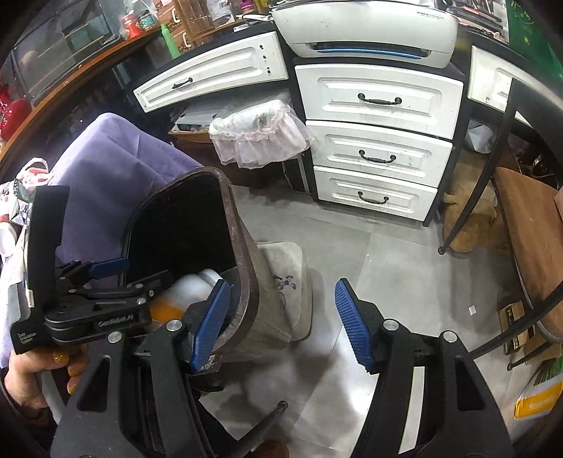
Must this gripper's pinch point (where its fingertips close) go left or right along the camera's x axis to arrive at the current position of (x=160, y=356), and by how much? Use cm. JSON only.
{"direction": "left", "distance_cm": 4.3}

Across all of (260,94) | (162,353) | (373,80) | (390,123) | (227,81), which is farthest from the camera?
(260,94)

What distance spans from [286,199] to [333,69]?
636mm

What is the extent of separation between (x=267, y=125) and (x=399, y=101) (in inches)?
15.24

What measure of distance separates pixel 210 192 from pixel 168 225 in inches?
4.66

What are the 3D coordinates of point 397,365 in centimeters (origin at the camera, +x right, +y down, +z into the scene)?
(3.7, 4.5, 5.3)

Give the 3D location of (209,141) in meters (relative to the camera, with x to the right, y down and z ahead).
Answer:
(-0.315, -0.371, 0.844)

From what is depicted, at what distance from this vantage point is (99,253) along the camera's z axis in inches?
8.73

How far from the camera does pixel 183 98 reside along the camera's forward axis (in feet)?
2.17

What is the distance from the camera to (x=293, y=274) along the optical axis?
54.2cm

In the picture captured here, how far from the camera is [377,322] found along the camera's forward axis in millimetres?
79

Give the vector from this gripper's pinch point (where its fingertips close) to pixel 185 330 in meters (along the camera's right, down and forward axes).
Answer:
(-0.040, 0.004, -0.057)

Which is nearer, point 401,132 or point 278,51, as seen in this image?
point 278,51

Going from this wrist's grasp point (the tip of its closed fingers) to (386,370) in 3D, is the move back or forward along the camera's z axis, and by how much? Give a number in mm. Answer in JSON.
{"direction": "back", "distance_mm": 76}

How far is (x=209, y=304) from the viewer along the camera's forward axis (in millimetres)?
92

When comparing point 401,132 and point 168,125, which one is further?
point 168,125

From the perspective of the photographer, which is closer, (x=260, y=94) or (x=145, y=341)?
(x=145, y=341)

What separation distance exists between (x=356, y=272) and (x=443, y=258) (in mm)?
357

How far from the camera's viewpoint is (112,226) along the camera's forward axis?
27.1cm

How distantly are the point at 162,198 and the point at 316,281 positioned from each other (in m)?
0.57

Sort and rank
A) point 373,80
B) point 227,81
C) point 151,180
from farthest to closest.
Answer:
point 227,81, point 373,80, point 151,180

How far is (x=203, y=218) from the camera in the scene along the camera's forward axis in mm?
421

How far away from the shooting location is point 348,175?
67.9 centimetres

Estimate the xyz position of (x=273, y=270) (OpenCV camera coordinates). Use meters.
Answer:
(-0.023, 0.112, 0.554)

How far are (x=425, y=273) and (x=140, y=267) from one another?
2.722 ft

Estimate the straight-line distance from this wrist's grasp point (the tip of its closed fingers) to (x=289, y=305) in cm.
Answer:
39.2

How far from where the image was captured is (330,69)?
41.3 centimetres
